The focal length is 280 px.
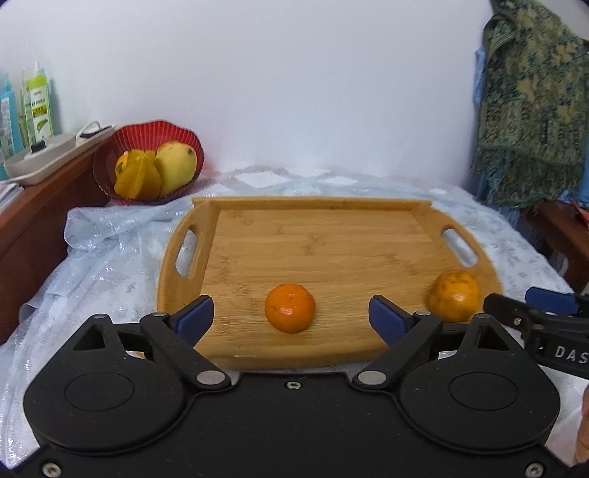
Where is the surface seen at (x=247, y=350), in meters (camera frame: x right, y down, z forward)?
(-0.034, 0.088, 0.189)

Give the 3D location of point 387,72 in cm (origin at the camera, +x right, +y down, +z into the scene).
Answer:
(21.9, -36.8, 53.3)

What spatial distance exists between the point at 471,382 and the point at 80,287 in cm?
37.2

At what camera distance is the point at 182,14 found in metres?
0.41

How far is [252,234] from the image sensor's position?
13.69 inches

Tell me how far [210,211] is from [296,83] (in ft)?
1.19

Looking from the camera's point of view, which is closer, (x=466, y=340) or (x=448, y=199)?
(x=466, y=340)

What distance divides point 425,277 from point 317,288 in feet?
0.43

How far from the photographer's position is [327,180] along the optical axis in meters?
0.57

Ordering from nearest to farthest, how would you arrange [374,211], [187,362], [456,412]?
[456,412]
[187,362]
[374,211]

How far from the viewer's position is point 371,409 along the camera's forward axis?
49mm

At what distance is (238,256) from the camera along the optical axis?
0.31 meters

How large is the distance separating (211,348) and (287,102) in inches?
20.98

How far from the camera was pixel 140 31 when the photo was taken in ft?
1.36

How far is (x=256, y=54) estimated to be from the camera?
49.4 cm

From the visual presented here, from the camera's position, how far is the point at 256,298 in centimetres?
25.9

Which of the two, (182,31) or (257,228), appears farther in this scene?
(182,31)

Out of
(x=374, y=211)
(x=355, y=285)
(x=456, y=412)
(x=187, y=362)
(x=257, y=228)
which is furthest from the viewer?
(x=374, y=211)

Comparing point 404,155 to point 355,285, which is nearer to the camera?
point 355,285

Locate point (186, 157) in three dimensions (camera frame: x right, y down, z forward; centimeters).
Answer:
(-17.8, -12.4, 42.3)

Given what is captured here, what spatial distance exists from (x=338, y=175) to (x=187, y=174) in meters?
0.34

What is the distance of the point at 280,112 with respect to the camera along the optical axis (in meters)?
0.57

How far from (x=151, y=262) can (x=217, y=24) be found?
49.7 centimetres
